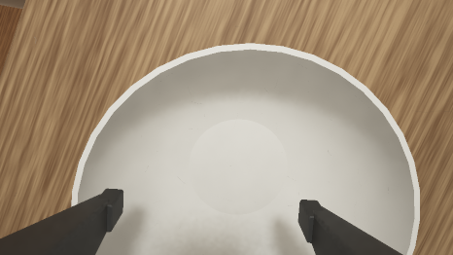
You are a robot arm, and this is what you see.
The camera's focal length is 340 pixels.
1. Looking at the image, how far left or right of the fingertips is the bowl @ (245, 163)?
right 22 mm
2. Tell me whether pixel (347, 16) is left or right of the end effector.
right
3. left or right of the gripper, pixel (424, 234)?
right
